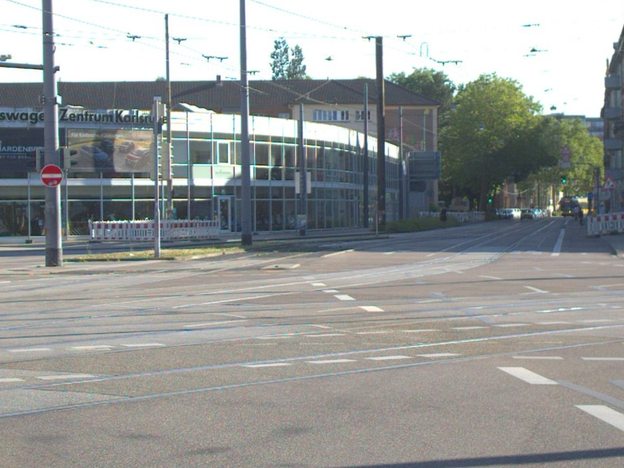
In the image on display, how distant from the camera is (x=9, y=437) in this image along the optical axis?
12.5 m

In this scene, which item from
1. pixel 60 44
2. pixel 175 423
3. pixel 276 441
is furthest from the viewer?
pixel 60 44

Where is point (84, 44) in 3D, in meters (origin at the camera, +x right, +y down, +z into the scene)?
(-6.12, -5.06, 49.60)

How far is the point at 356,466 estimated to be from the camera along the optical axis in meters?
11.6

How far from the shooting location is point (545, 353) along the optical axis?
63.7 ft

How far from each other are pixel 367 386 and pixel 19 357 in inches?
183

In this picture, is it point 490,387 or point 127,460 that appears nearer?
point 127,460

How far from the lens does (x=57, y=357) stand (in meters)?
19.1

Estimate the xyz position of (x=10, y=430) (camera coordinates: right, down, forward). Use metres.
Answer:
(-2.09, 1.36, 12.83)

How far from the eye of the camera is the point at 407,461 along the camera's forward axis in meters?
11.9

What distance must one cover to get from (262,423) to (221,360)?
206 inches

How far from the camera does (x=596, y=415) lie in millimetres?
14345

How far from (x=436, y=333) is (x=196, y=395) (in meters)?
7.73

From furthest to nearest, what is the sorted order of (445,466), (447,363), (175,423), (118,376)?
(447,363), (118,376), (175,423), (445,466)

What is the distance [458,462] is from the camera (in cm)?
1182

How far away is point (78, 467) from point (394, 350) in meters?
9.09

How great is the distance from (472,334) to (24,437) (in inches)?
415

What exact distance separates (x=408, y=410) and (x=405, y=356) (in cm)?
452

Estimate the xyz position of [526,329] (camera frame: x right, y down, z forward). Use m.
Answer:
(2.63, 1.16, 22.94)

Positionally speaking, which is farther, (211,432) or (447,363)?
(447,363)

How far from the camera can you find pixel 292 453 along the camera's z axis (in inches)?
470

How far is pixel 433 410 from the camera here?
47.0 feet

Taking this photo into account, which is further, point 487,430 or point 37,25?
point 37,25
